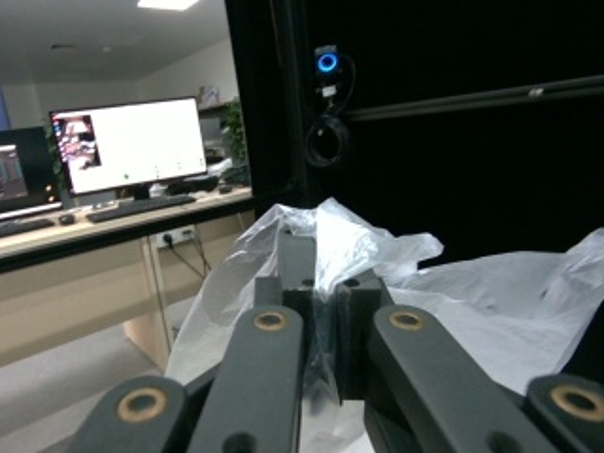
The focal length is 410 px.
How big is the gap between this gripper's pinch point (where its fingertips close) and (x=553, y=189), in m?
1.090

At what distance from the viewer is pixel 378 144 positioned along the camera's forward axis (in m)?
1.318

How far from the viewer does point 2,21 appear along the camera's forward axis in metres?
3.695

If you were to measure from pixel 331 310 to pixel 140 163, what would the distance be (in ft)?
6.157

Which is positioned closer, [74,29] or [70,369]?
[70,369]

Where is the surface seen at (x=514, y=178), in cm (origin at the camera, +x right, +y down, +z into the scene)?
(53.9, -12.3, 107.1)

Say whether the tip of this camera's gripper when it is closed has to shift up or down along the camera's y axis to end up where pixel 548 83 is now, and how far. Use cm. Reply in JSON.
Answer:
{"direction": "up", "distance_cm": 32.5}

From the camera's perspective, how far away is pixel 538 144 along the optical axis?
3.330ft

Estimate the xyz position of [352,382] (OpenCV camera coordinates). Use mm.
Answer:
(10, 32, 84)

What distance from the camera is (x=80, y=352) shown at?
2.080 meters

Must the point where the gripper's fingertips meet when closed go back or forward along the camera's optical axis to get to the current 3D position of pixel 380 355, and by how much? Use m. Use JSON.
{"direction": "back", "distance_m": 0.043}

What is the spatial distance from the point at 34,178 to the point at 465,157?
1643 millimetres

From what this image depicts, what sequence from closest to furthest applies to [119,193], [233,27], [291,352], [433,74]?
[291,352], [433,74], [233,27], [119,193]

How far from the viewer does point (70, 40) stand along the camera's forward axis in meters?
4.399

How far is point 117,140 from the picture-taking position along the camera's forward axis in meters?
1.722

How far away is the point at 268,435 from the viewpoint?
0.048 meters

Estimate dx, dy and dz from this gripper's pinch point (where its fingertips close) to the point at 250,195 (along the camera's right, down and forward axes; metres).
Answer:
(-0.196, -0.122, 1.391)

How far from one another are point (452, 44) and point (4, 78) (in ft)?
17.117

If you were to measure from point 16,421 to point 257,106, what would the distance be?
157.8cm

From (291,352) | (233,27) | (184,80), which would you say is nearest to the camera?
(291,352)

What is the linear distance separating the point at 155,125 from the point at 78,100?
415.6 centimetres

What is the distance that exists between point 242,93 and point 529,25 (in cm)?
83.1

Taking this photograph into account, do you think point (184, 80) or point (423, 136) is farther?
point (184, 80)

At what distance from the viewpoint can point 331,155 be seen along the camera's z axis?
1.383 m

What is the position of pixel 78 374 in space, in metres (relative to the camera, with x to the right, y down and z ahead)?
(-1.064, 0.705, 1.878)

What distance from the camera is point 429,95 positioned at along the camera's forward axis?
3.850 feet

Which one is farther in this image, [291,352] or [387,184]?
[387,184]
